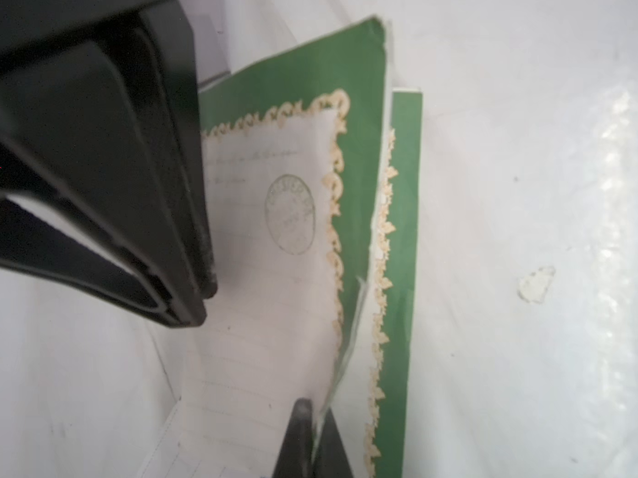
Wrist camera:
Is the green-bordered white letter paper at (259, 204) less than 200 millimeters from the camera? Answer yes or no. Yes
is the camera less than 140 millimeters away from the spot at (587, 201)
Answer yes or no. Yes
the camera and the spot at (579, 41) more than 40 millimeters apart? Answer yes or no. Yes
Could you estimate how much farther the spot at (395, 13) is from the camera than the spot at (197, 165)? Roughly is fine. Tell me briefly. Depth-wise, the spot at (395, 13) exceeds the spot at (197, 165) by 24 millimeters.
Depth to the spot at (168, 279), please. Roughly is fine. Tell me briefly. From where the picture was taken, the spot at (168, 279) is about 70 millimeters away.
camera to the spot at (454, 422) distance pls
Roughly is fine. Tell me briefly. Relative to the camera, the spot at (454, 422) sits at a depth of 93 millimeters.
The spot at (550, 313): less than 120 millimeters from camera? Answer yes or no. Yes
